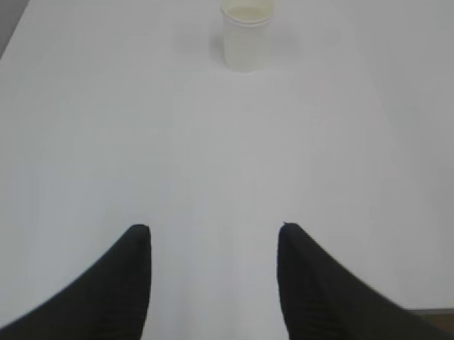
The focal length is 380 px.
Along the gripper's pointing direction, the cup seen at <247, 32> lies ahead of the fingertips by 39.8 cm.
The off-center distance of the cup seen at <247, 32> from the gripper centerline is 4.5 cm right.
